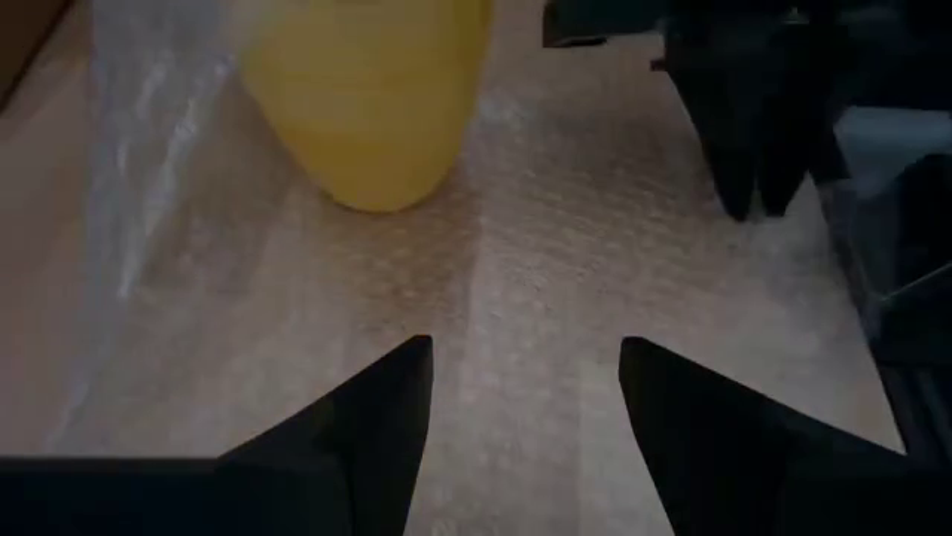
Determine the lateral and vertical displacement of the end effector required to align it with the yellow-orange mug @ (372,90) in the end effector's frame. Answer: left: 4.3 cm, up: 5.8 cm
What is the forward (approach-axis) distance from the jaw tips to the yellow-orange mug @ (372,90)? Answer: 6.1 cm
